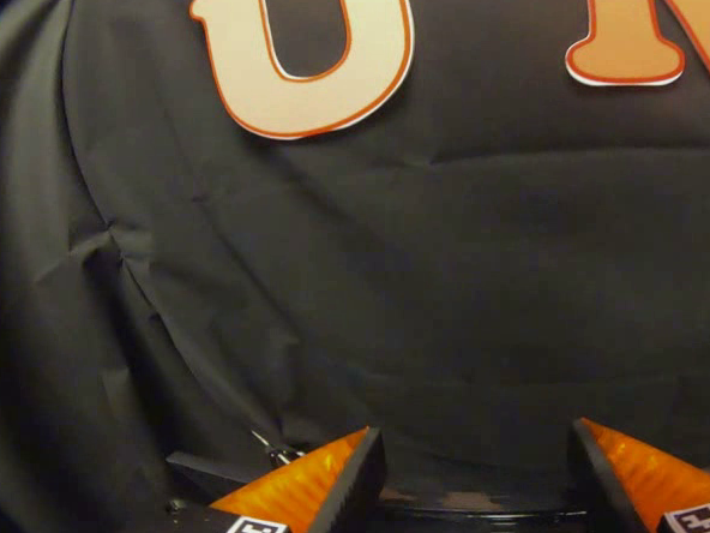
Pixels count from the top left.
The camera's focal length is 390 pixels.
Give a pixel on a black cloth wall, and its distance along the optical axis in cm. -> (487, 262), 41 centimeters
